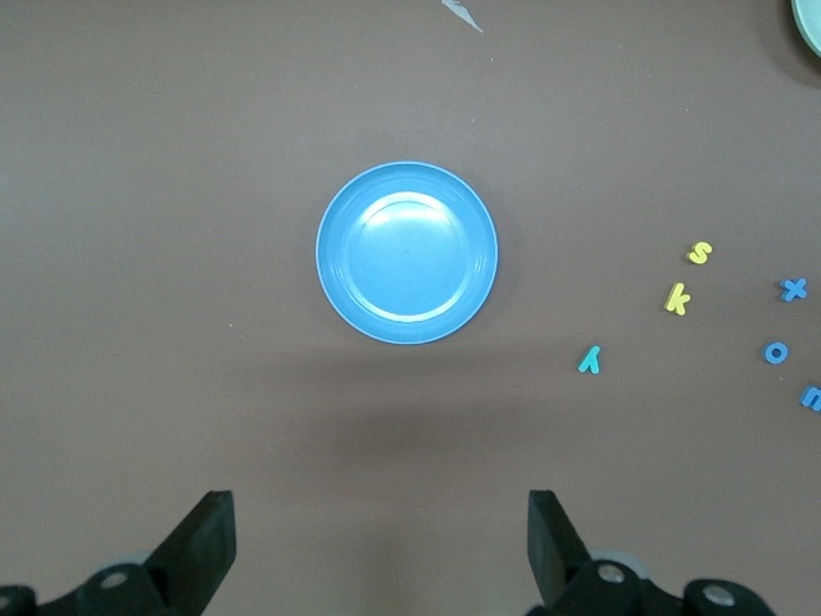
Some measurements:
Query: The blue plate seen at (406, 240): how wide?
[1] 13 cm
[2] 20 cm
[3] 31 cm
[4] 8 cm
Result: [2] 20 cm
